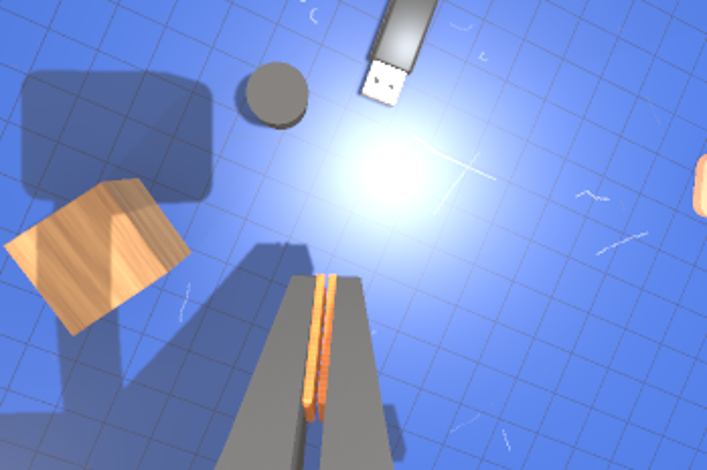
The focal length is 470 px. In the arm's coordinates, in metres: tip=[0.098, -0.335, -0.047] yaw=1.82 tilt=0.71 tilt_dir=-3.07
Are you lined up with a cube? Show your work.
Cube: pixel (98, 252)
Spot straight below the gripper: (319, 250)
Error right in the image ≈ -0.062 m
Error up in the image ≈ 0.005 m
Image right, in the arm's axes = (cos(yaw), sin(yaw)) = (cos(1.82), sin(1.82)) = (-0.247, 0.969)
Image up, in the arm's axes = (-sin(yaw), cos(yaw)) = (-0.969, -0.247)
Move = error right * image right + error up * image up = -0.062 * (-0.247, 0.969) + 0.005 * (-0.969, -0.247) = (0.010, -0.061) m
Target = tip + move = (0.098, -0.335) + (0.010, -0.061) = (0.108, -0.396) m
Distance to move = sqrt(0.010^2 + (-0.061)^2) = 0.062 m
Lined up (within 0.02 m)? 0.062 >= 0.02, so no
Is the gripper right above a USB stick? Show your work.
USB stick: pixel (400, 37)
Spot straight below the gripper: (319, 250)
Error right in the image ≈ 0.025 m
Error up in the image ≈ 0.073 m
Image right, in the arm's axes = (cos(yaw), sin(yaw)) = (cos(1.82), sin(1.82)) = (-0.247, 0.969)
Image up, in the arm's axes = (-sin(yaw), cos(yaw)) = (-0.969, -0.247)
Move = error right * image right + error up * image up = 0.025 * (-0.247, 0.969) + 0.073 * (-0.969, -0.247) = (-0.077, 0.006) m
Target = tip + move = (0.098, -0.335) + (-0.077, 0.006) = (0.021, -0.329) m
Distance to move = sqrt((-0.077)^2 + 0.006^2) = 0.077 m
Lined up (within 0.02 m)? 0.077 >= 0.02, so no
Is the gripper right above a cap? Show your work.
Cap: pixel (278, 96)
Spot straight below the gripper: (319, 250)
Error right in the image ≈ -0.014 m
Error up in the image ≈ 0.050 m
Image right, in the arm's axes = (cos(yaw), sin(yaw)) = (cos(1.82), sin(1.82)) = (-0.247, 0.969)
Image up, in the arm's axes = (-sin(yaw), cos(yaw)) = (-0.969, -0.247)
Move = error right * image right + error up * image up = -0.014 * (-0.247, 0.969) + 0.050 * (-0.969, -0.247) = (-0.045, -0.026) m
Target = tip + move = (0.098, -0.335) + (-0.045, -0.026) = (0.053, -0.361) m
Distance to move = sqrt((-0.045)^2 + (-0.026)^2) = 0.052 m
Lined up (within 0.02 m)? 0.052 >= 0.02, so no
